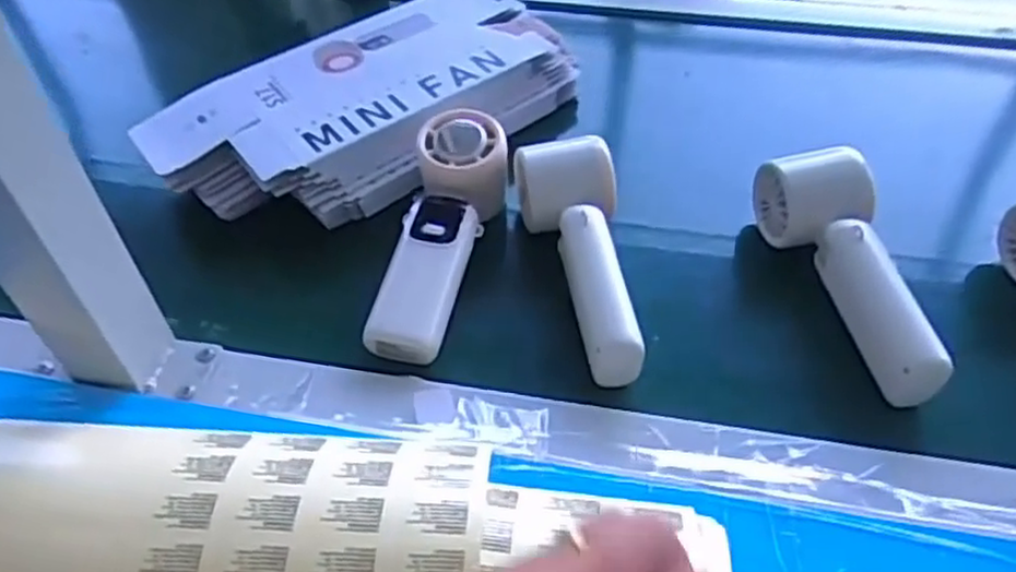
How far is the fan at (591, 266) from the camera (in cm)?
45.5
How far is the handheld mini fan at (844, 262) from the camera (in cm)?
44.4
